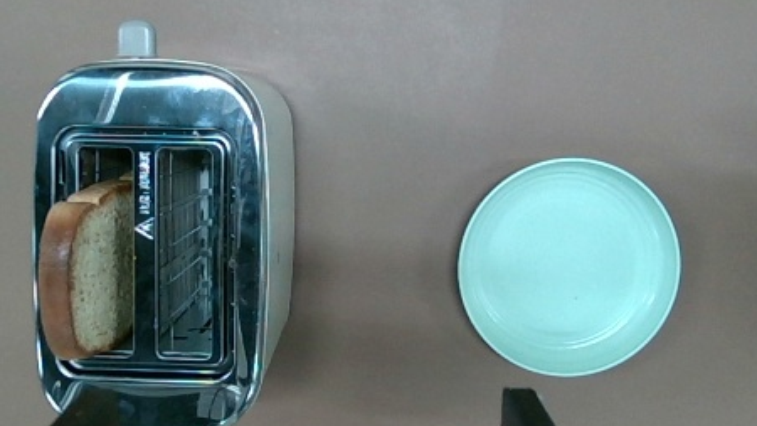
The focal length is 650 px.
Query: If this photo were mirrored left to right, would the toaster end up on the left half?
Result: No.
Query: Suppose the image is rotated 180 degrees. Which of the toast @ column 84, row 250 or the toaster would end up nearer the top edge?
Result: The toast.
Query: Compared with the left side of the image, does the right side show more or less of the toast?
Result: Less.
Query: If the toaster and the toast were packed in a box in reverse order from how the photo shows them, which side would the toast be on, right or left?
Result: Right.
